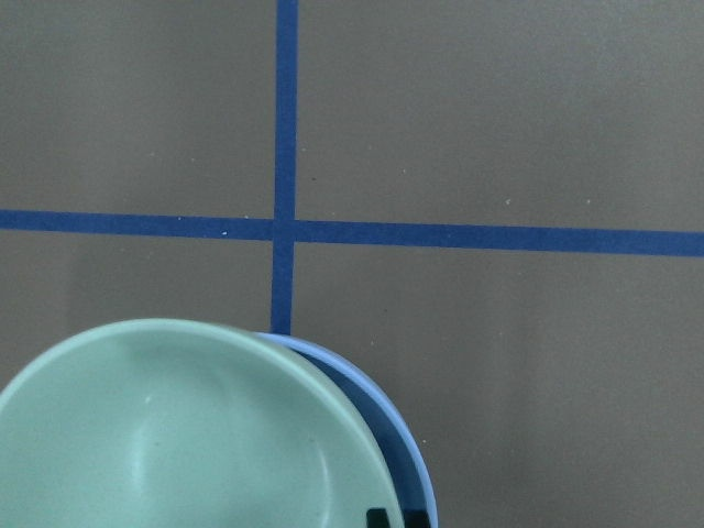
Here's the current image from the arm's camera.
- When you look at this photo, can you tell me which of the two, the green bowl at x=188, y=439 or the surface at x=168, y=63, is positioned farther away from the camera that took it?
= surface at x=168, y=63
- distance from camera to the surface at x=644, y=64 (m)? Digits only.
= 0.207
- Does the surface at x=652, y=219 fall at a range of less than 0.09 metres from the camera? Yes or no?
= no
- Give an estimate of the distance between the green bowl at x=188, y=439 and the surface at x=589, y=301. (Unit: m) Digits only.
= 0.172
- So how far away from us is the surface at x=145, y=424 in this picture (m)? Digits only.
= 0.192
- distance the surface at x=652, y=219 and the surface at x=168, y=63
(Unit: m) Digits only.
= 0.227
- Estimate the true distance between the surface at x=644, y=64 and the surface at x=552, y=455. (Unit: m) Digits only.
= 0.169
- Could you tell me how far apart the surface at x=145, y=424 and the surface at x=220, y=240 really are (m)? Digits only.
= 0.088
